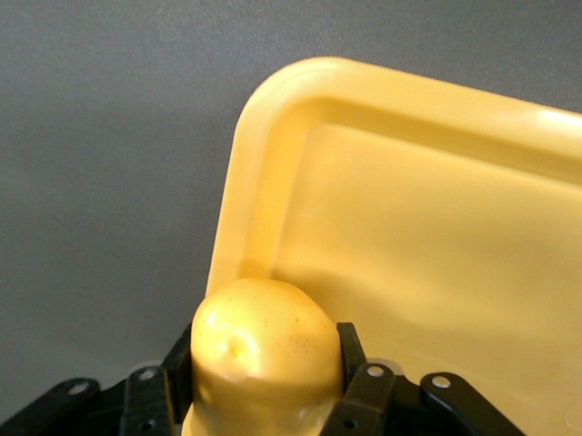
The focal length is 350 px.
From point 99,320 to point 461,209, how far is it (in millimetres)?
220

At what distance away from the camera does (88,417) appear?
0.10 meters

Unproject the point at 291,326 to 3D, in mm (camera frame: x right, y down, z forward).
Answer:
(-1, 38, 129)

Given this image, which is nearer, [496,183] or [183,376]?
[183,376]

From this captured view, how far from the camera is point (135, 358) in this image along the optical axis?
22.4 centimetres

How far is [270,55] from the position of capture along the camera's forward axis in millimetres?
163

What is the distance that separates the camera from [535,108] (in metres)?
0.13

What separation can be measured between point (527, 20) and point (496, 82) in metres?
0.03

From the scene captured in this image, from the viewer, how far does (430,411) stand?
10.1 centimetres

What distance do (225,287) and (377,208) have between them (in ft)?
0.26

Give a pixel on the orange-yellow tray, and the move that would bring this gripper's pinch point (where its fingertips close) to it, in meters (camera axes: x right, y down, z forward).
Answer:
(436,228), offset (0.077, -0.059, -0.001)

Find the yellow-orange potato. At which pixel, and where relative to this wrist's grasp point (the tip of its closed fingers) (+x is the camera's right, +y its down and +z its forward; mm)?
[259, 331], offset (-2, -23, -39)

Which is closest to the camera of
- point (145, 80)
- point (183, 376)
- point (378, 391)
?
point (378, 391)

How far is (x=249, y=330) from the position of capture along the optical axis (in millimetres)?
126

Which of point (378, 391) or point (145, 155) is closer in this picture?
point (378, 391)

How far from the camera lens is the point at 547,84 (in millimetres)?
145

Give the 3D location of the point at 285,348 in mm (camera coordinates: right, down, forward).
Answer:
(-3, 45, 125)

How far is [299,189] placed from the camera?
169mm

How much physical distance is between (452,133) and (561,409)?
15.0 cm
